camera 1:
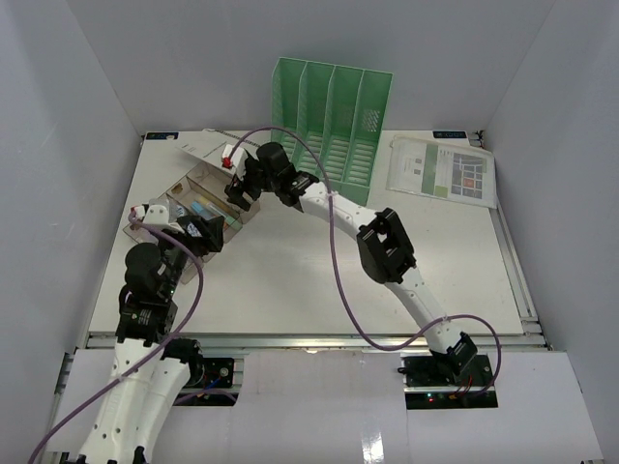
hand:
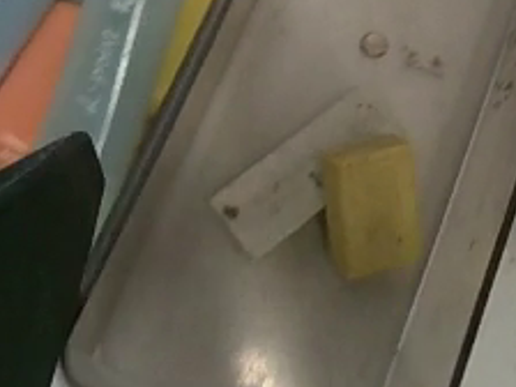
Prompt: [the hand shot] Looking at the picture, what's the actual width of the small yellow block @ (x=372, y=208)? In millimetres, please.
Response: 24 mm.

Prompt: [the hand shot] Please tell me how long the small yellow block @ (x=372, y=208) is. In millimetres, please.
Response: 35 mm.

